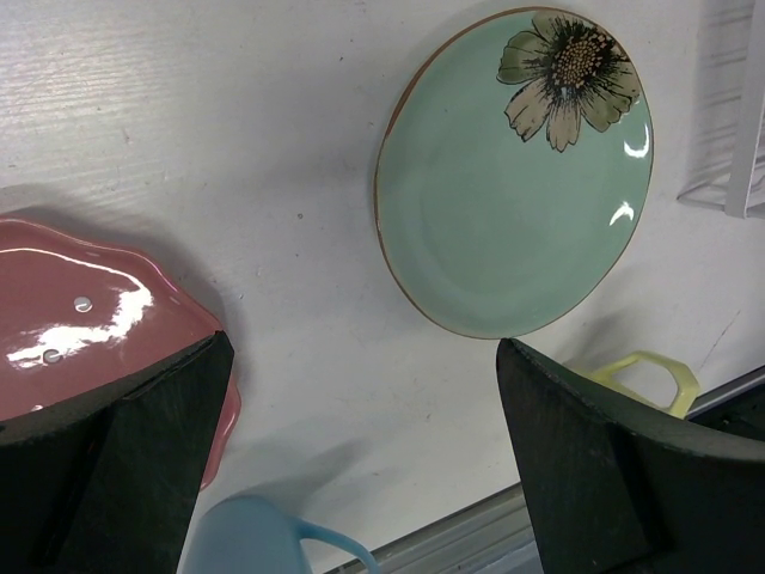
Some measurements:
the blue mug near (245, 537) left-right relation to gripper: left
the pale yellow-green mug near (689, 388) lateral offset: right: 7.6 in
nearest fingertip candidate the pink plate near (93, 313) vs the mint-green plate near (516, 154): the pink plate
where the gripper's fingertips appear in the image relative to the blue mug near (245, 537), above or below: above
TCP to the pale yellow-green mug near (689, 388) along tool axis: 2.2 in
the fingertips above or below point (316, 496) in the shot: above
